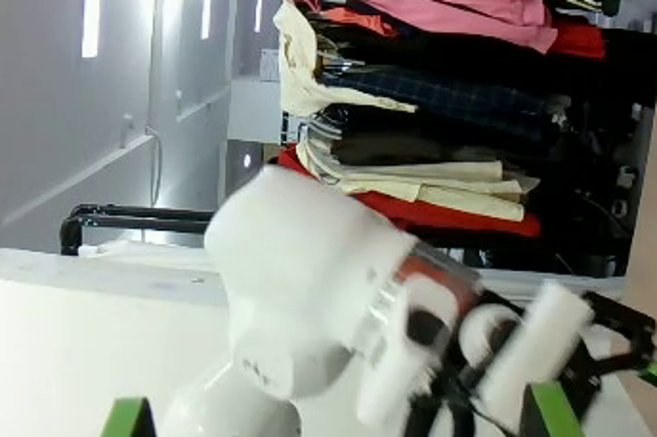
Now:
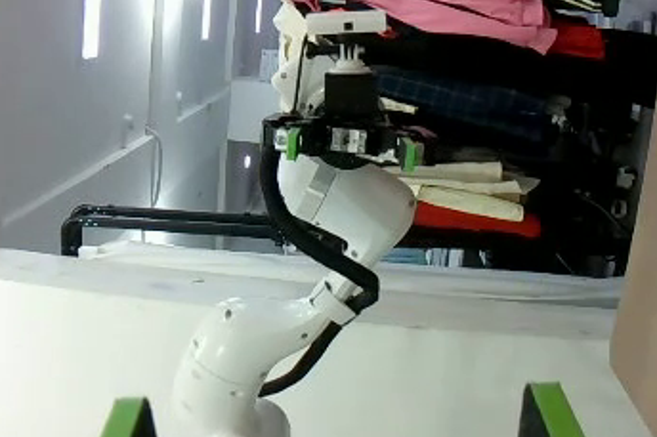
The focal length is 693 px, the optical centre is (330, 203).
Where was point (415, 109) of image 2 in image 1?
[415, 108]
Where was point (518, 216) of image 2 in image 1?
[518, 216]
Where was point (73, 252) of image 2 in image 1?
[73, 252]
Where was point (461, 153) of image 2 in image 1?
[461, 152]
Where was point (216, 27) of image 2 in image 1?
[216, 26]
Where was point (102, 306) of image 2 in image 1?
[102, 305]
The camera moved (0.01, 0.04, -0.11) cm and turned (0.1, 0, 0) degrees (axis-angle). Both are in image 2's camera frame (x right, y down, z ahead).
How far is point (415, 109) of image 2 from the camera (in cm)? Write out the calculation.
Same point in image 1: (415, 108)
Lens distortion: small
Corrected for the turn = (415, 108) rotated by (-0.1, 0, 0) degrees = (415, 109)
Disparity in x = 415 - 415 = 0 px, too small to triangulate
Estimated depth ~ 182.9 cm
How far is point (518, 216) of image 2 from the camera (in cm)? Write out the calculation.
Same point in image 1: (518, 216)
Lens distortion: small
Corrected for the turn = (518, 216) rotated by (-0.1, 0, 0) degrees = (518, 217)
Disparity in y = 217 - 216 = 1 px, too small to triangulate
Estimated depth ~ 200.5 cm
